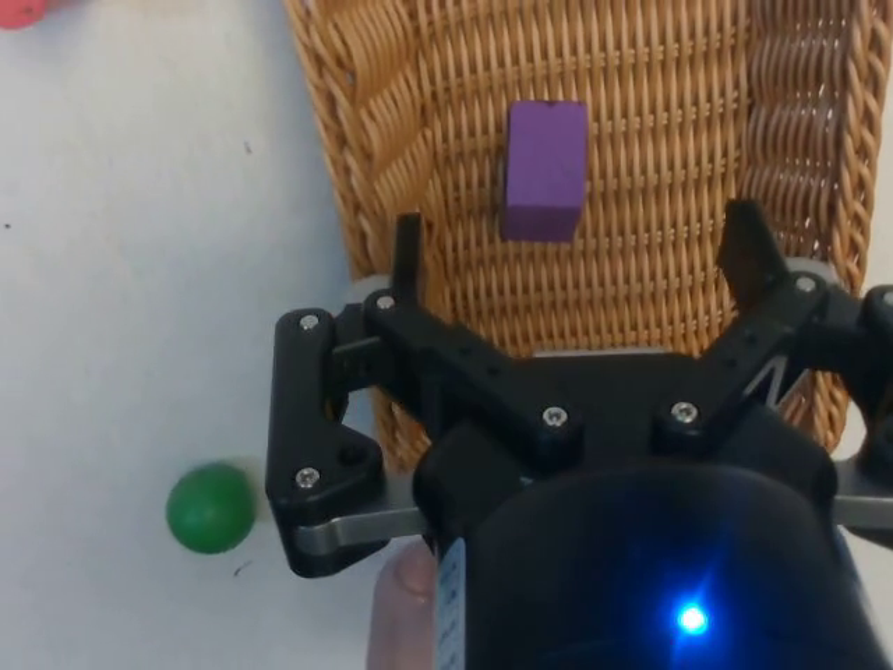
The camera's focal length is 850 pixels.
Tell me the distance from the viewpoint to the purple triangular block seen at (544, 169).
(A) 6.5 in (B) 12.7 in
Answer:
B
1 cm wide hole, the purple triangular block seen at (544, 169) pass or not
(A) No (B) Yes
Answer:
A
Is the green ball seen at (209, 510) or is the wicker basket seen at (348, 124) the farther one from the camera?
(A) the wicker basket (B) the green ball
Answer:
B
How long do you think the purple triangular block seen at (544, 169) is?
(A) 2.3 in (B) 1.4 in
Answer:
A
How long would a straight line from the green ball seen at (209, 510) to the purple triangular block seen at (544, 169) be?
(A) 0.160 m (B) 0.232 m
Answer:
B
